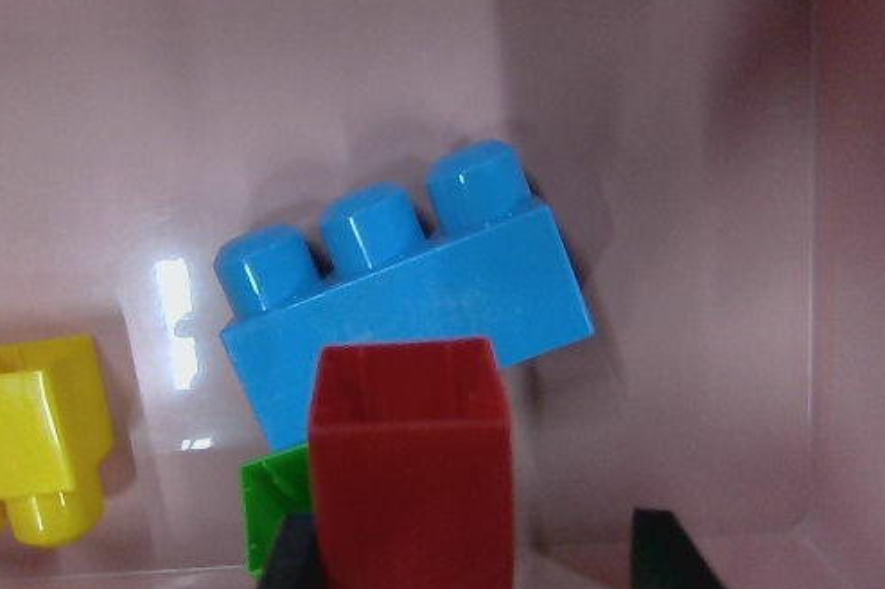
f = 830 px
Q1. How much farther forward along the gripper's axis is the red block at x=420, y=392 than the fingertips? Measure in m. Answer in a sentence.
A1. In the gripper's forward direction, the gap from the tips to the red block at x=420, y=392 measures 0.006 meters.

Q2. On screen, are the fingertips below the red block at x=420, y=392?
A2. Yes.

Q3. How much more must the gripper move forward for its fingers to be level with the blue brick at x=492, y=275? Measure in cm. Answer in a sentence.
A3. Moving straight along its axis, the tool tip reaches the level of the blue brick at x=492, y=275 after 6.8 centimeters.

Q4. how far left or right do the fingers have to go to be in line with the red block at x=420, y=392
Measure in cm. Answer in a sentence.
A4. The left-right offset of the red block at x=420, y=392 with respect to the end effector is 1.1 centimeters left.

